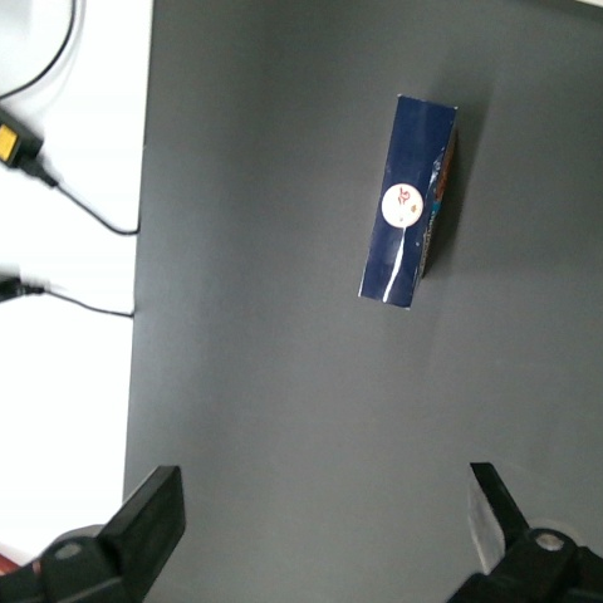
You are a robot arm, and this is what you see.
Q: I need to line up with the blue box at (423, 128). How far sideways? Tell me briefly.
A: 5.9 cm to the right, more or less.
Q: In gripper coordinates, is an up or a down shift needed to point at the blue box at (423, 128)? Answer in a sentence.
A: Go up.
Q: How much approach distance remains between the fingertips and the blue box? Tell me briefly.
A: Roughly 19.6 cm.
